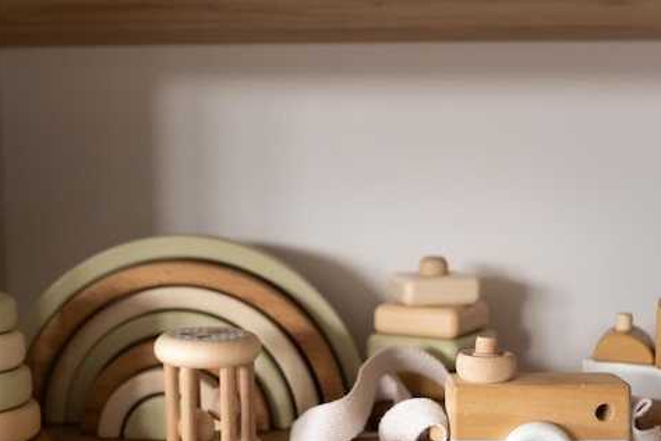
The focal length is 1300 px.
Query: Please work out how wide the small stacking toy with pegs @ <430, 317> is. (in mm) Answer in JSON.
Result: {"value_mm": 72}
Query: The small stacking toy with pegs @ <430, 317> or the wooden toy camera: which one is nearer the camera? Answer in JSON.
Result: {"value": "wooden toy camera"}
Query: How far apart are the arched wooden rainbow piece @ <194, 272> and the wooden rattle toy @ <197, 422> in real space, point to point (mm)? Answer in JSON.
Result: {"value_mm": 117}
